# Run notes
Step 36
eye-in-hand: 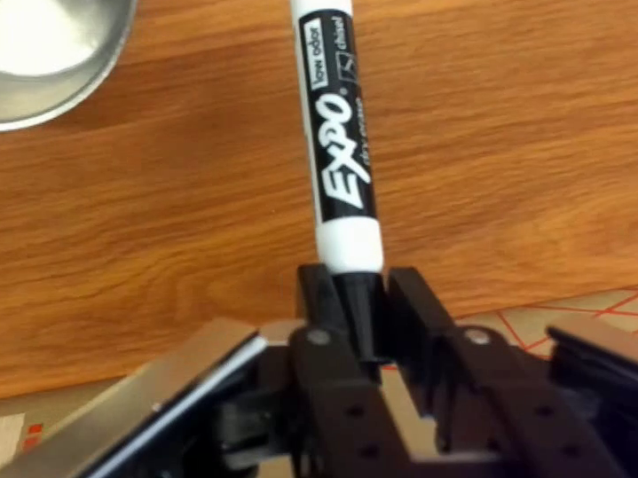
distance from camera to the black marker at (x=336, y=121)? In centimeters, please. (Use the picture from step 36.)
17.7
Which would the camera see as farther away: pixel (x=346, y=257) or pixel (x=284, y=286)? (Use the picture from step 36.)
pixel (x=284, y=286)
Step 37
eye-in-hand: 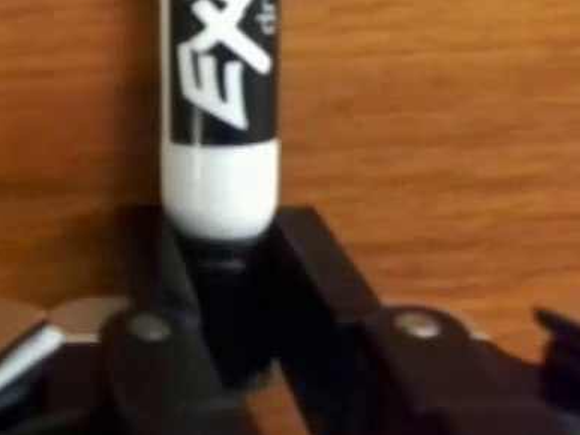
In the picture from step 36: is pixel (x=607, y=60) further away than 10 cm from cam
Yes
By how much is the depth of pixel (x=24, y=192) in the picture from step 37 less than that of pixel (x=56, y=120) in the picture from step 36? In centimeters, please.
9.3
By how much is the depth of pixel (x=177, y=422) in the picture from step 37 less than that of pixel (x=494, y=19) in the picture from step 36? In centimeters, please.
17.5
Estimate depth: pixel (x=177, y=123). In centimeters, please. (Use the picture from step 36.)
27.7
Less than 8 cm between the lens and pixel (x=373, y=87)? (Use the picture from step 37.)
No
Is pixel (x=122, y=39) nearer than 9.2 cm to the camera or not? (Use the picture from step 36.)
No
